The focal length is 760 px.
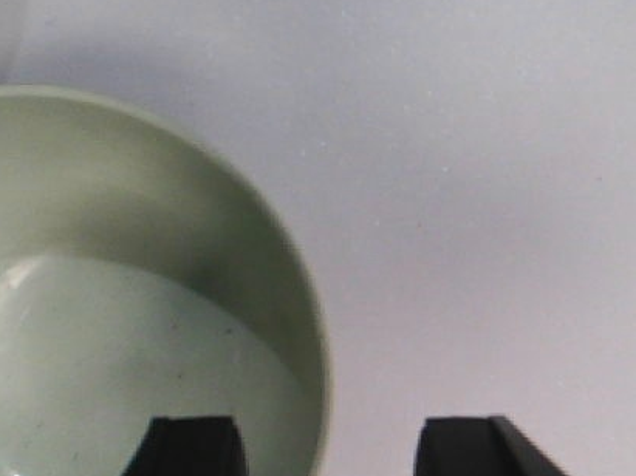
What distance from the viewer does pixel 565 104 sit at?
0.744ft

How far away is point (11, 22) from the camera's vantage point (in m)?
0.230

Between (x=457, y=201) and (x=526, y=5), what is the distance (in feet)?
0.200

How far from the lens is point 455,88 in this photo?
0.227 meters

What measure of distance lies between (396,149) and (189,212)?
6.9 centimetres

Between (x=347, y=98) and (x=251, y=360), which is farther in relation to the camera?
(x=347, y=98)

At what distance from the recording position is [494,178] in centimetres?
22.6

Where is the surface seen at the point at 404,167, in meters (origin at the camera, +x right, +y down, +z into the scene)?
(0.026, -0.021, 0.226)

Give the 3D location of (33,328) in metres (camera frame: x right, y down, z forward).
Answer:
(-0.079, 0.025, 0.210)

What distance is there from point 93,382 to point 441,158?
119 millimetres

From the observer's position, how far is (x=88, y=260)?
21.2 cm

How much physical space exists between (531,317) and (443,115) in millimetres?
65

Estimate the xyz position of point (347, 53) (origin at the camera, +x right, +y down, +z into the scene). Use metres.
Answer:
(0.009, -0.054, 0.228)

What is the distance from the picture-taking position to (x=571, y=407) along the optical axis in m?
0.221

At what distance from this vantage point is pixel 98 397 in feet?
0.691

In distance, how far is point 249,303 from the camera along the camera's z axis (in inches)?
7.92

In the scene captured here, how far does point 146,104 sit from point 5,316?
0.073 m

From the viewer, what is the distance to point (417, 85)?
0.746ft

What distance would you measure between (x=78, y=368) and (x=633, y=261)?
16.2 cm

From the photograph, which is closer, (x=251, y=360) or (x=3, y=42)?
(x=251, y=360)
